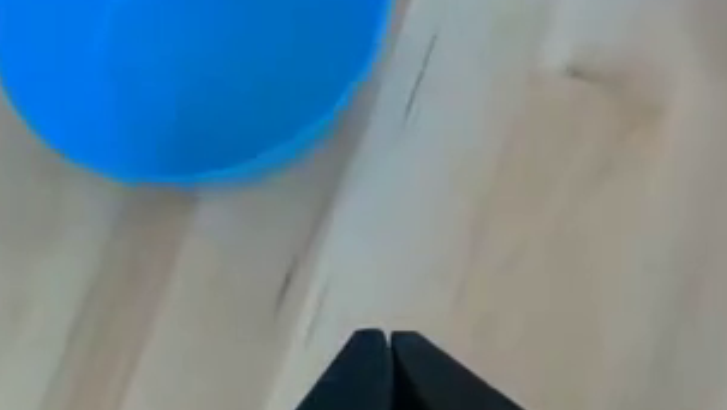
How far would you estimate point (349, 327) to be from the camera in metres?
0.241

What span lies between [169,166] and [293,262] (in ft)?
0.168

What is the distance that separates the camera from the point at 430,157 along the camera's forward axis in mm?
254

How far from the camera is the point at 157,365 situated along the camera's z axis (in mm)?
241

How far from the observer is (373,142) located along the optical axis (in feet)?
0.842

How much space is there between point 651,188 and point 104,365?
0.180 m

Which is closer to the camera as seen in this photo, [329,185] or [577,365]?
[577,365]

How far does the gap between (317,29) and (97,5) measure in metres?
0.077

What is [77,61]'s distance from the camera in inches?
10.16

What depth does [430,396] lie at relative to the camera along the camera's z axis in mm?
82

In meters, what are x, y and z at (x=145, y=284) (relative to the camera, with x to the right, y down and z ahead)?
(-0.071, 0.026, 0.248)

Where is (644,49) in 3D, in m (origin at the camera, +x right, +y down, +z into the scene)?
(0.091, -0.050, 0.260)

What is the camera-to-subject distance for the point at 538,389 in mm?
232

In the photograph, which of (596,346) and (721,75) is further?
(721,75)

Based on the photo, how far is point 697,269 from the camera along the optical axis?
0.239 metres

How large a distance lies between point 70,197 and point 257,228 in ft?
0.214

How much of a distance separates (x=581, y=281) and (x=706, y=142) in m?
0.060

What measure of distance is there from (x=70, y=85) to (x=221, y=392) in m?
0.109

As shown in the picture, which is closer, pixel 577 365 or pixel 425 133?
pixel 577 365

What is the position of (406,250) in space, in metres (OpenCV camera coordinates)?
(0.013, 0.014, 0.246)

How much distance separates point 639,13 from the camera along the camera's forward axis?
0.863ft
